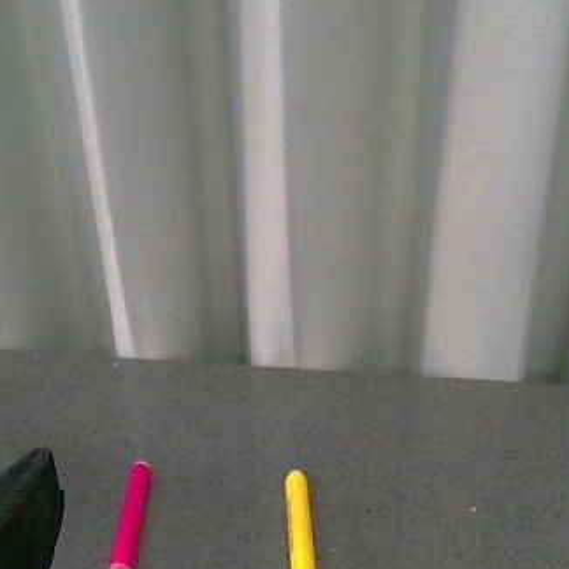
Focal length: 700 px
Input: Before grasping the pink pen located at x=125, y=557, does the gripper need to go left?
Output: yes
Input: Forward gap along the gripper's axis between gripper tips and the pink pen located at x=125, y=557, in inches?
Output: 9.2 in
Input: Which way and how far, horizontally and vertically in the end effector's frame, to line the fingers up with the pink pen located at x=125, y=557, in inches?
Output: 4.2 in left, 11.4 in down
